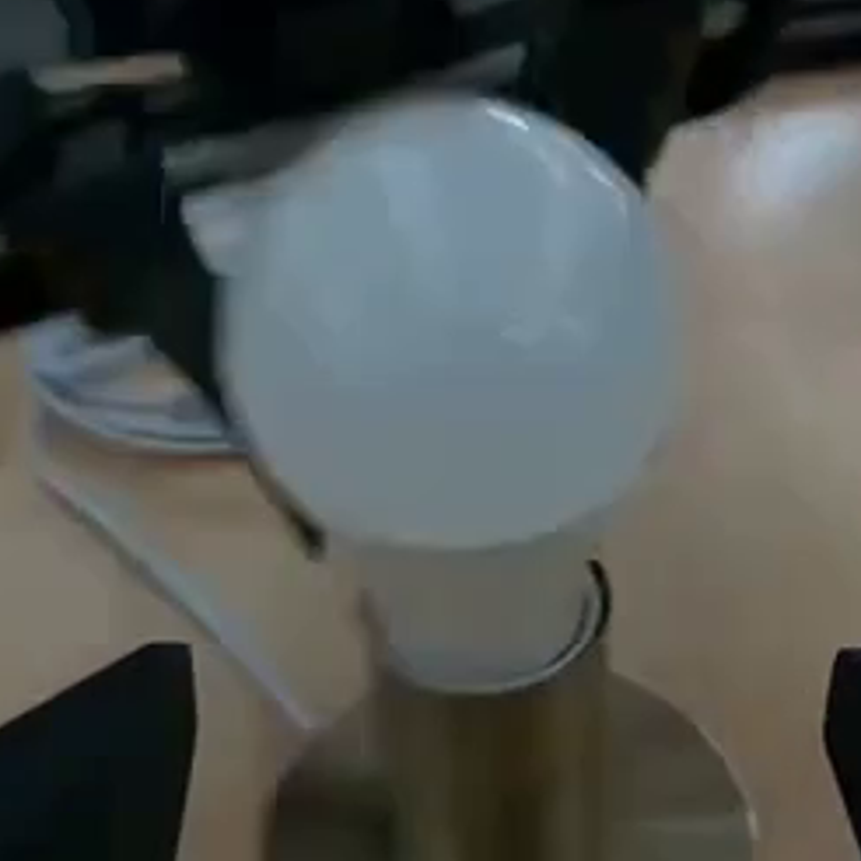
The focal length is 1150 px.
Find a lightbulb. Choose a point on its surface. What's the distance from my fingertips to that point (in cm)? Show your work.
Where the fingertips would meet: pixel (503, 691), depth ~ 10.9 cm
Lightbulb: pixel (446, 295), depth ~ 13.6 cm
Ahead = object depth - fingertip depth = 13.6 - 10.9 = 2.7 cm
Right of the fingertips ~ -0.4 cm
Down from the fingertips ~ -4.2 cm
Straight-line distance = sqrt(ahead**2 + right**2 + down**2) = sqrt(2.7**2 + (-0.4)**2 + (-4.2)**2) = 5.0 cm
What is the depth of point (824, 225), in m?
0.436
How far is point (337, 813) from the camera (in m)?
0.231
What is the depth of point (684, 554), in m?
0.300
